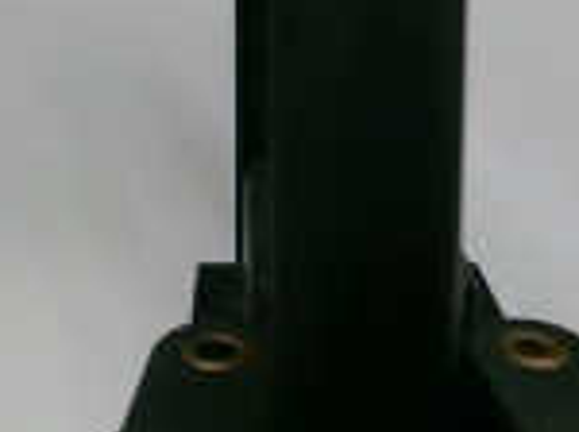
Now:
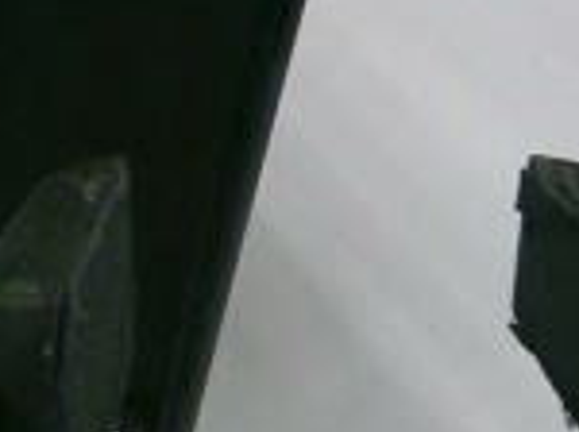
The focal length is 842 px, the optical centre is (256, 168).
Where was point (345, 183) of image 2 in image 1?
[550, 269]
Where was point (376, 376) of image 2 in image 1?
out of view
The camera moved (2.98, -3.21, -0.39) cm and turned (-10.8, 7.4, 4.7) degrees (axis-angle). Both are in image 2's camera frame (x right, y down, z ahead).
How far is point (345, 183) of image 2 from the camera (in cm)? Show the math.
Match in image 1: (550, 269)
Lens distortion: small
With the camera's turn undone = (550, 269) rotated by (10.8, -7.4, -4.7) degrees = (433, 90)
Disparity in y = 90 − 183 = -93 px
Pixels from centre = 90 − 168 = -78 px
Depth = (focal length × move down − pixels from centre × move ahead) / disparity = (842 × (-3.21) − (-78) × (-0.39)) / (-93) = (-2702.82 − 30.42) / (-93) = -2733.24 / (-93) = 29.4 cm
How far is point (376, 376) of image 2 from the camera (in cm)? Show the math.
Match in image 1: out of view, so can't triangulate
Depth ≈ 24.3 cm
